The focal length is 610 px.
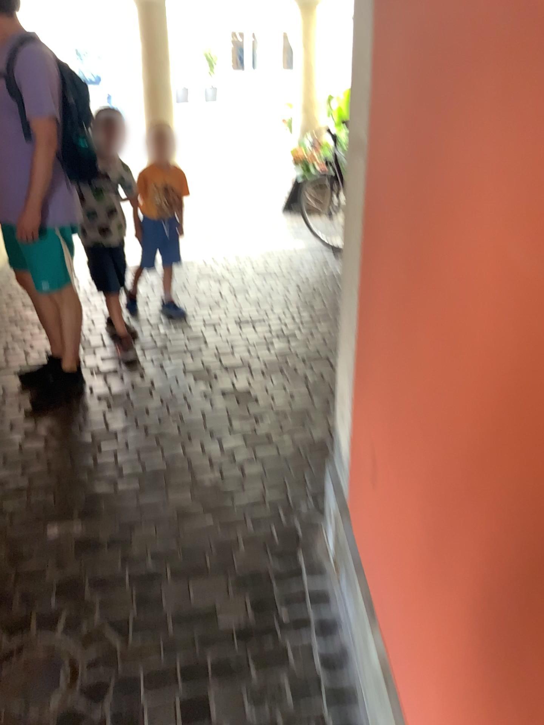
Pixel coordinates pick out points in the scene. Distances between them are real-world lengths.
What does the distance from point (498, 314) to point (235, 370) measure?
8.51 ft

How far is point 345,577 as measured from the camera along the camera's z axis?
1.55 meters

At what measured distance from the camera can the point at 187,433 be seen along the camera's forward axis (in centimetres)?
266

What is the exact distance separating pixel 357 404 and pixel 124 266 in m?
2.24

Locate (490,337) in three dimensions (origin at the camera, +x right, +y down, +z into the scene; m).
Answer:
(0.26, -0.02, 0.71)

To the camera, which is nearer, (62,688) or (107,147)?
(62,688)

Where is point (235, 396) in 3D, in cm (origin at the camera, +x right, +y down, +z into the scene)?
(-17, 20, 297)

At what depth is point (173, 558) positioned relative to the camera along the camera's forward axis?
1.95 meters

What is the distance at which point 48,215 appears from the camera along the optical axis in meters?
2.50

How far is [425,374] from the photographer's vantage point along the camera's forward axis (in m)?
0.96

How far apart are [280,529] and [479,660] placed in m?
1.33

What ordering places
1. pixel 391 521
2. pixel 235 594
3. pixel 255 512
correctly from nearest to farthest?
1. pixel 391 521
2. pixel 235 594
3. pixel 255 512

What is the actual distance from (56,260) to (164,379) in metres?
0.84

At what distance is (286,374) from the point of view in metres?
3.19

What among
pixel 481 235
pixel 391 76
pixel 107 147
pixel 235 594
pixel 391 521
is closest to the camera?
pixel 481 235

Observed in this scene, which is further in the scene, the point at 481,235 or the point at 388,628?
the point at 388,628

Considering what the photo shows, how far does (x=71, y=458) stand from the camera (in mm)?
2479

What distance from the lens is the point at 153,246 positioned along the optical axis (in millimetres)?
3621

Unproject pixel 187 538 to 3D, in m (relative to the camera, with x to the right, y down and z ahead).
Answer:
(-0.28, 0.61, 2.04)

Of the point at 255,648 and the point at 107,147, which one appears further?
the point at 107,147

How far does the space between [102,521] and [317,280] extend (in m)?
2.94

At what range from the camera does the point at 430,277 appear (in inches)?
35.7

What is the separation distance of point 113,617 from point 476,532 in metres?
1.29
